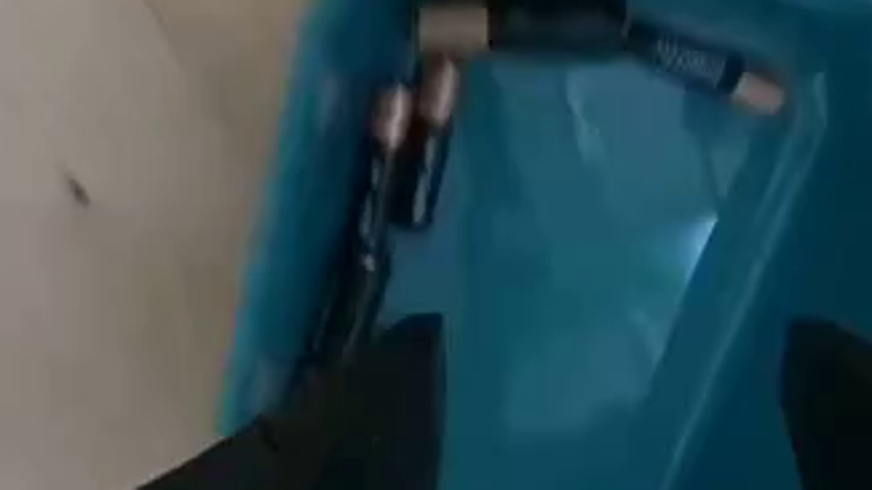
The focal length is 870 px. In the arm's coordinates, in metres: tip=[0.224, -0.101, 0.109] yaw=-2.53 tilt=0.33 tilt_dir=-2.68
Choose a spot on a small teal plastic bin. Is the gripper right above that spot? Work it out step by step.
Small teal plastic bin: at (563, 245)
Where the gripper would land: (448, 117)
Error right in the image ≈ 0.032 m
Error up in the image ≈ -0.042 m
Image right, in the arm's axes = (cos(yaw), sin(yaw)) = (cos(-2.53), sin(-2.53)) = (-0.819, -0.574)
Image up, in the arm's axes = (-sin(yaw), cos(yaw)) = (0.574, -0.819)
Move = error right * image right + error up * image up = 0.032 * (-0.819, -0.574) + (-0.042) * (0.574, -0.819) = (-0.050, 0.016) m
Goal = tip + move = (0.224, -0.101) + (-0.050, 0.016) = (0.174, -0.085) m
Length of the move = sqrt((-0.050)^2 + 0.016^2) = 0.052 m
Lined up (within 0.02 m)? 0.052 >= 0.02, so no
